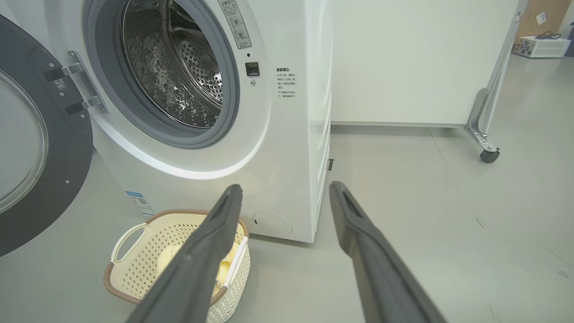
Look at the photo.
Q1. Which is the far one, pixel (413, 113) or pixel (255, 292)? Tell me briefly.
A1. Pixel (413, 113) is further away.

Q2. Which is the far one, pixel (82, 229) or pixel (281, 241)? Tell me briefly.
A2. Pixel (82, 229) is further away.

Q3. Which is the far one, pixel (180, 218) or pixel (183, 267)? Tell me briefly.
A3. Pixel (180, 218) is further away.

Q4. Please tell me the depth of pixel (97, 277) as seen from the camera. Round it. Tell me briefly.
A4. Close to 59 centimetres.

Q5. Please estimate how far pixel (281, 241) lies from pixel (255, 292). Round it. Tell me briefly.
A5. Straight line: 14 centimetres.

